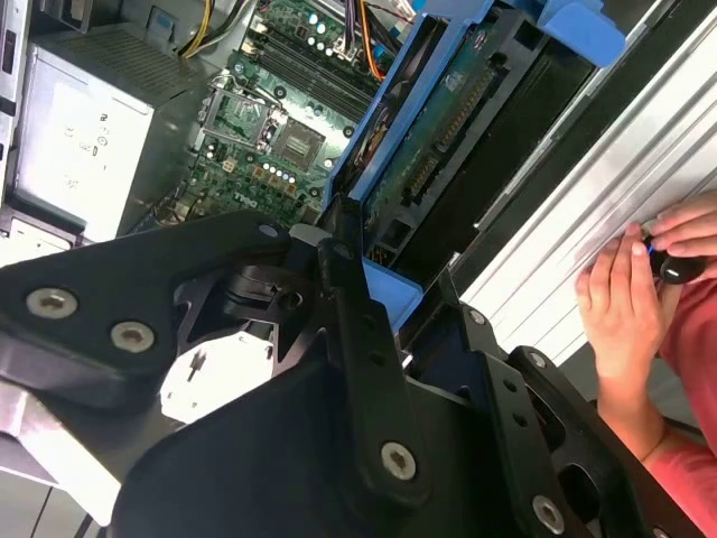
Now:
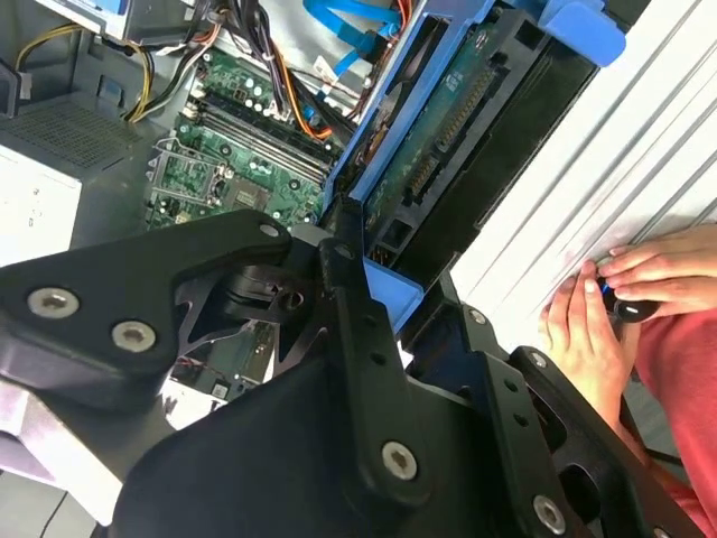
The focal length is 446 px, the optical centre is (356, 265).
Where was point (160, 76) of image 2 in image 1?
[217, 9]
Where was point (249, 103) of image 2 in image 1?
[311, 41]
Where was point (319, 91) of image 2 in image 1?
[393, 28]
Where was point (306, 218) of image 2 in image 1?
hidden
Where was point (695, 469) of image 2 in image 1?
[714, 432]
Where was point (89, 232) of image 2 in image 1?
[147, 168]
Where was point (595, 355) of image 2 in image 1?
[635, 317]
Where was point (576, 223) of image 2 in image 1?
[627, 184]
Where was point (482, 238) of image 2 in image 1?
hidden
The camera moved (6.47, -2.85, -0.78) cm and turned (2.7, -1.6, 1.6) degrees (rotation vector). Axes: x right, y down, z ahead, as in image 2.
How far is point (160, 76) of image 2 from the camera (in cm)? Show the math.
Match in image 1: (217, 9)
Lens distortion: small
Without the rotation = (217, 9) rotated by (-2.7, 1.6, -1.6) degrees = (227, 42)
Disparity in x = 227 - 160 = 67 px
Pixels from centre = 227 - 356 = -129 px
Depth = (focal length * move right - pixels from centre * move ahead) / disparity = (446 * 6.47 - (-129) * (-0.78)) / 67 = (2885.62 - 100.62) / 67 = 2785 / 67 = 41.6 cm
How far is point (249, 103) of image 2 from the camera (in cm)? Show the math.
Match in image 1: (311, 41)
Lens distortion: small
Without the rotation = (311, 41) rotated by (-2.7, 1.6, -1.6) degrees = (319, 68)
Disparity in x = 319 - 249 = 70 px
Pixels from centre = 319 - 356 = -37 px
Depth = (focal length * move right - pixels from centre * move ahead) / disparity = (446 * 6.47 - (-37) * (-0.78)) / 70 = (2885.62 - 28.86) / 70 = 2856.76 / 70 = 40.8 cm
